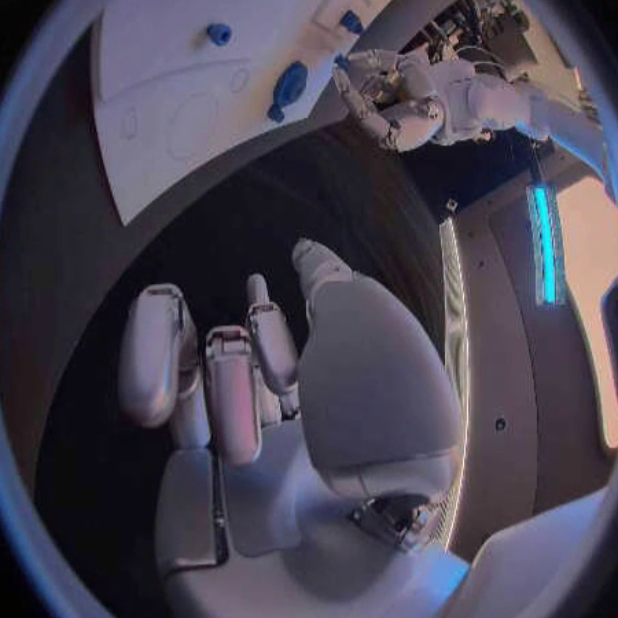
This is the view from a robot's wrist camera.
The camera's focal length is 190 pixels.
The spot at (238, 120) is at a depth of 6.9 inches.
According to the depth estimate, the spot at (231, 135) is 7.5 inches from the camera.
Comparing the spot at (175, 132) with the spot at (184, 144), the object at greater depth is the spot at (184, 144).
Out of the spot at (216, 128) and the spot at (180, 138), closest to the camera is the spot at (180, 138).
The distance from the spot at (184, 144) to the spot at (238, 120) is 3.1 inches.
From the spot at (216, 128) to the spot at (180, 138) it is 2.0 inches.
